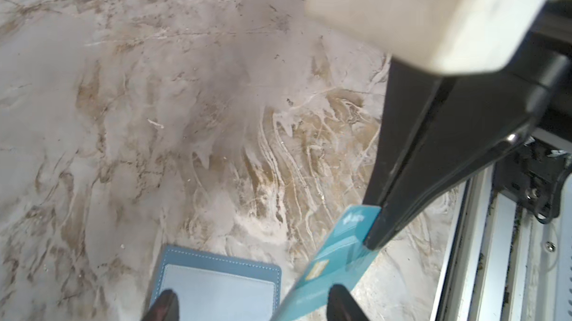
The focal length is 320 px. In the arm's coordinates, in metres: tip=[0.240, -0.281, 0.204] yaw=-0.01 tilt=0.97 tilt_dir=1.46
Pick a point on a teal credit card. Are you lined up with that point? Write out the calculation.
Teal credit card: at (332, 270)
Where the gripper would land, going straight down: (216, 311)
Error right in the picture: about 0.037 m
Error up in the picture: about 0.013 m
Picture right, in the arm's axes = (cos(yaw), sin(yaw)) = (cos(-0.01), sin(-0.01)) = (1.000, -0.010)
Picture up, in the arm's axes = (-sin(yaw), cos(yaw)) = (0.010, 1.000)
Move = error right * picture right + error up * picture up = 0.037 * (1.000, -0.010) + 0.013 * (0.010, 1.000) = (0.037, 0.013) m
Target = tip + move = (0.240, -0.281) + (0.037, 0.013) = (0.277, -0.268) m
Length of the move = sqrt(0.037^2 + 0.013^2) = 0.039 m
Lined up (within 0.02 m)? 0.039 >= 0.02, so no
